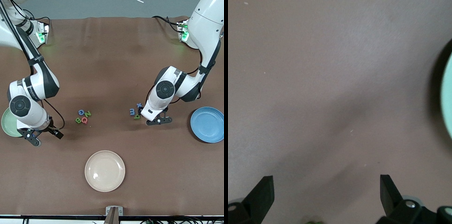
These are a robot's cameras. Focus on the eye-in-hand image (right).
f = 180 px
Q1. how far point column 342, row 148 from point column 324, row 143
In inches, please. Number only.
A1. 0.9

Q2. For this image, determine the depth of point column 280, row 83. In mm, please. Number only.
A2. 222

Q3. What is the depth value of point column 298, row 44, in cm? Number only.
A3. 21.6

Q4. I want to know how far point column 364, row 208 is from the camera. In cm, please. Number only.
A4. 24.8

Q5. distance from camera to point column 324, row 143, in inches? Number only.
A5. 9.2

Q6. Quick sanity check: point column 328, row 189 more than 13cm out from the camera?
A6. yes

